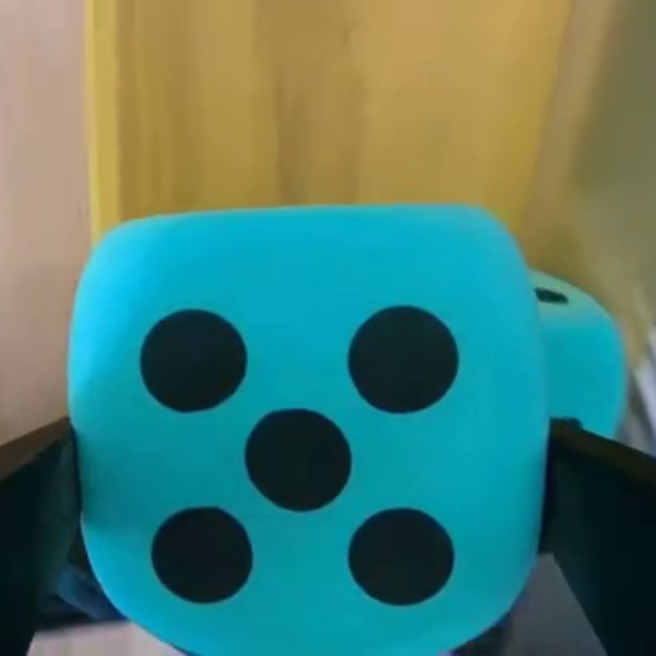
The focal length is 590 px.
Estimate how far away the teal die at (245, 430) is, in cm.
9.6
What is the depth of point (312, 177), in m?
0.220
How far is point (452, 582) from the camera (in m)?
0.095
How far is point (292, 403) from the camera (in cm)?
9.3
